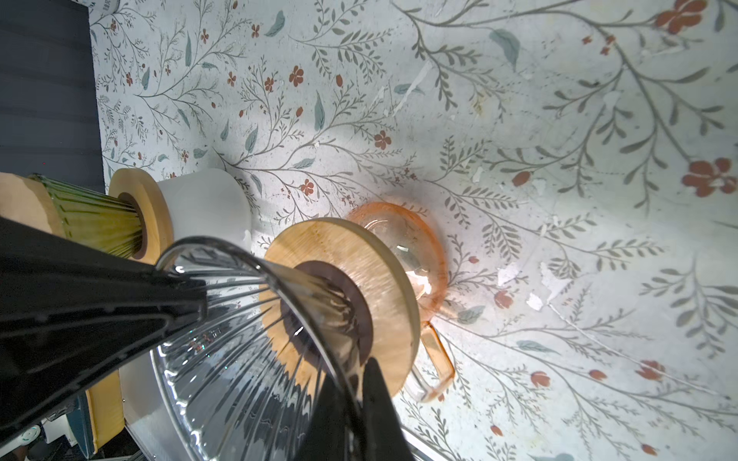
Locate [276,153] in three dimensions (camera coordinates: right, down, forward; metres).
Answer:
(-0.083, -0.069, 0.268)

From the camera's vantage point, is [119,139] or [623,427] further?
[119,139]

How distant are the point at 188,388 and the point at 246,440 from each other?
36mm

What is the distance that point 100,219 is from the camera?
0.199 meters

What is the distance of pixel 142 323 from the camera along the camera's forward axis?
0.343 feet

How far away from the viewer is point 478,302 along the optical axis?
19.4 centimetres

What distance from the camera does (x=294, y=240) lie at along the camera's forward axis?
0.140 meters

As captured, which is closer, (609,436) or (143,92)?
(609,436)

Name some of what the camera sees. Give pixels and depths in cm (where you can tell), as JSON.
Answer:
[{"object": "orange glass carafe", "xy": [411, 240]}, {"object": "green ribbed dripper", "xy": [96, 223], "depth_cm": 19.6}, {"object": "white jug", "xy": [203, 203], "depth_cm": 25.3}]

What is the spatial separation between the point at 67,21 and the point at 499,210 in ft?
2.282

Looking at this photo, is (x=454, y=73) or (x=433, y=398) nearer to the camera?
(x=454, y=73)

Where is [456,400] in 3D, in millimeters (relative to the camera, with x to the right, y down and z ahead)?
(83, 138, 216)

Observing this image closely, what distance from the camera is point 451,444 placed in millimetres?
224

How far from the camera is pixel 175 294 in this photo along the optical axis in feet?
0.341

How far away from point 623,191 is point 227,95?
13.75 inches

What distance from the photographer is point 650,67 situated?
133 mm

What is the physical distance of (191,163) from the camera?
13.57 inches

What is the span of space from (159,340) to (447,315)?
0.186 metres
